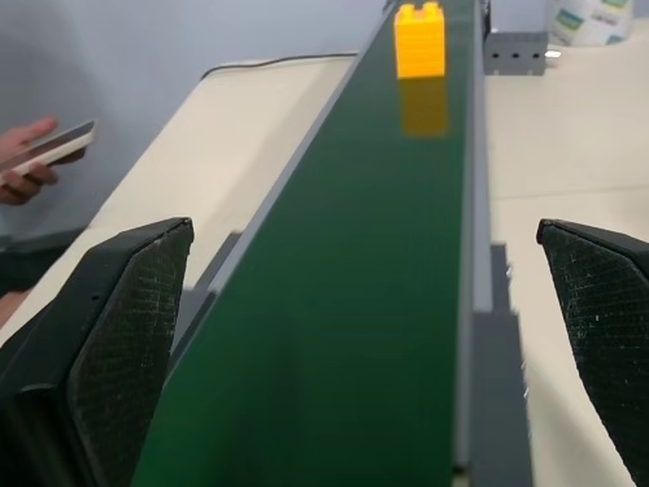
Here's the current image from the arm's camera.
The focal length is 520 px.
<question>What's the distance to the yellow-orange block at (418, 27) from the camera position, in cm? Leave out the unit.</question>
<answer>32.0</answer>
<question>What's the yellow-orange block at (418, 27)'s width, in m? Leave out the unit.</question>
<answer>0.031</answer>
